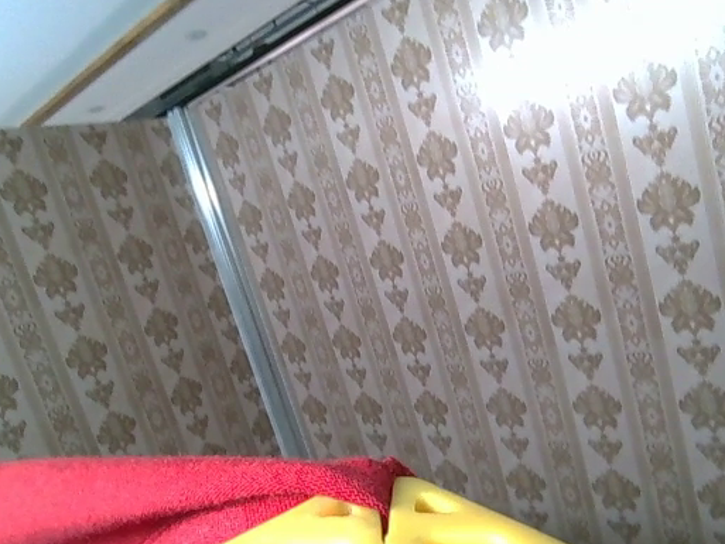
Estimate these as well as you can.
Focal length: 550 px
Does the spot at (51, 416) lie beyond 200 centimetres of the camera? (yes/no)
no

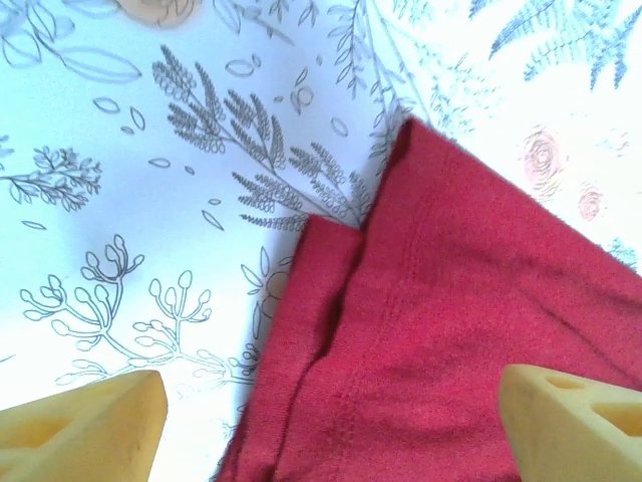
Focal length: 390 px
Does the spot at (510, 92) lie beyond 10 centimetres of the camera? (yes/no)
yes

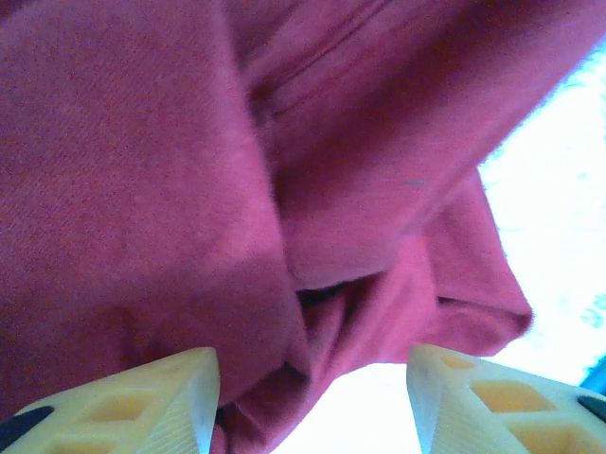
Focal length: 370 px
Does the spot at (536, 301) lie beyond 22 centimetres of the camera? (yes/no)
yes

